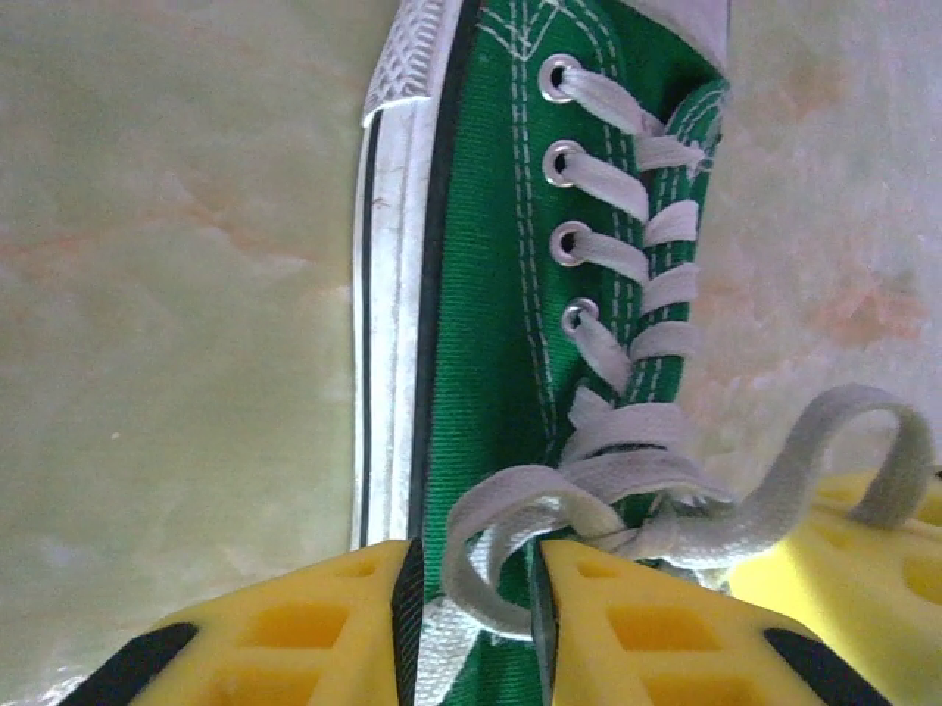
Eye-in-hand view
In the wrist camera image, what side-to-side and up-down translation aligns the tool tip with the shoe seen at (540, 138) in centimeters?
right 1.2 cm, then up 5.3 cm
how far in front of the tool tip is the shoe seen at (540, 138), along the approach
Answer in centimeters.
~5.9 cm
